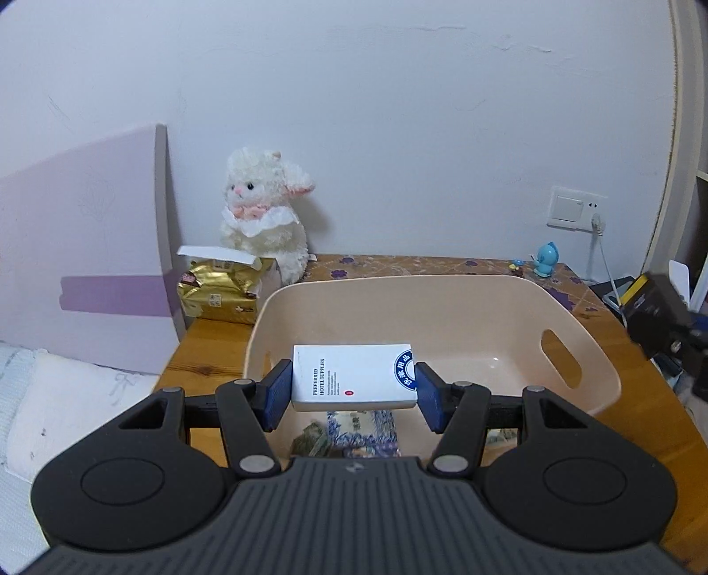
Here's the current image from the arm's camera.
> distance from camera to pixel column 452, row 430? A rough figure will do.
0.07 m
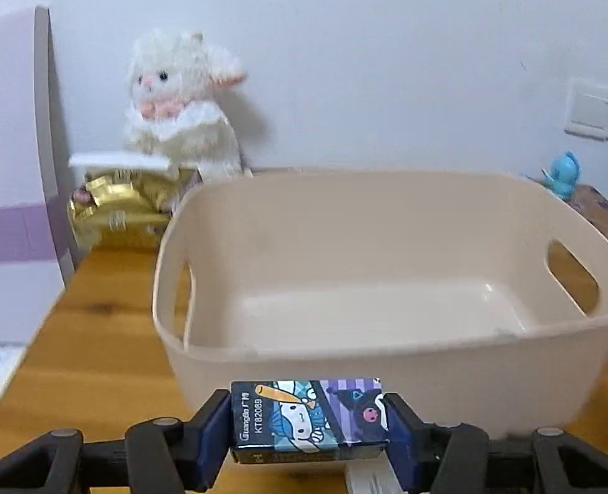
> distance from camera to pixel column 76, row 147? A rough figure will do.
0.67 m
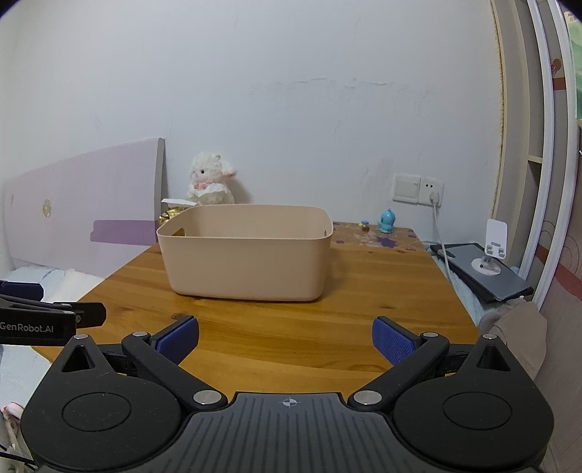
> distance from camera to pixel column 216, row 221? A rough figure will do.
0.59 m
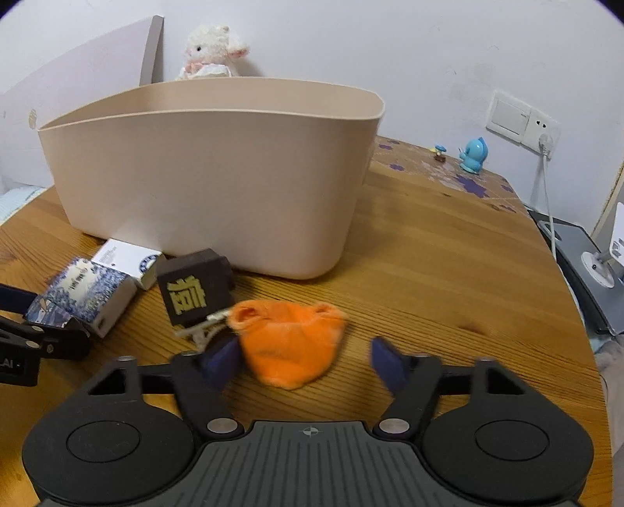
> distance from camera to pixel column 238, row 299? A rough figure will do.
0.19 m
